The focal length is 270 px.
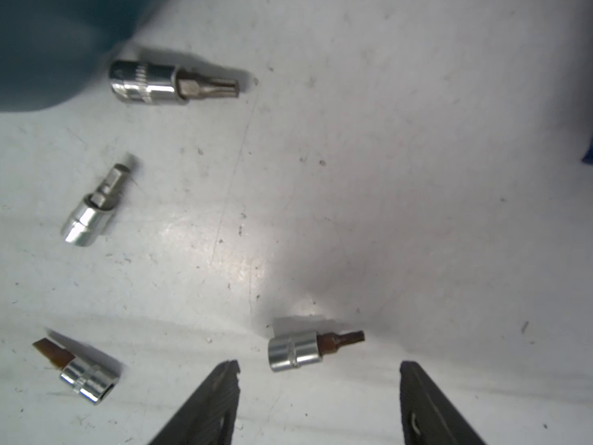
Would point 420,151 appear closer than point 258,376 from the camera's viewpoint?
Yes

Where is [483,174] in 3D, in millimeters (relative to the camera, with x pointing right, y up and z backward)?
(59, 14, -80)

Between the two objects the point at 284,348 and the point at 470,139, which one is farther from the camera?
the point at 284,348

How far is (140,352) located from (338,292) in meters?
0.092

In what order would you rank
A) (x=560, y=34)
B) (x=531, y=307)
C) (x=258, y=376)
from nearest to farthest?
(x=560, y=34), (x=531, y=307), (x=258, y=376)

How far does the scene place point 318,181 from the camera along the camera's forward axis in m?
0.091

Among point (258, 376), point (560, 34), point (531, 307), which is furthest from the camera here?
point (258, 376)

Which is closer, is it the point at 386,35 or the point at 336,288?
the point at 386,35

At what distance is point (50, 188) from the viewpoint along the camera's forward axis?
0.110 m

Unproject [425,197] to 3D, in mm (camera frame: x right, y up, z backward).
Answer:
(43, 8, -86)

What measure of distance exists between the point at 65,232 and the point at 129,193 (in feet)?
0.083

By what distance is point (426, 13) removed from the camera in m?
0.073

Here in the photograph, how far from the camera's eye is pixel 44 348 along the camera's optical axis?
127mm

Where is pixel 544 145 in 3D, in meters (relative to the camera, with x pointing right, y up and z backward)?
(0.075, 0.022, -0.075)

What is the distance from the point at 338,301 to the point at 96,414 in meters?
0.134

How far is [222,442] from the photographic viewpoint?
85mm

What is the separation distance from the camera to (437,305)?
95 mm

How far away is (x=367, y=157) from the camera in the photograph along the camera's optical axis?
0.086 metres

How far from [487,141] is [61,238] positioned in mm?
159

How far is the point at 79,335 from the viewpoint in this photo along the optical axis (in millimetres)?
128

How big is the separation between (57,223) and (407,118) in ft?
0.443

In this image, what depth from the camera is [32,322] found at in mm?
131

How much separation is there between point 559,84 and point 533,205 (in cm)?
3.3
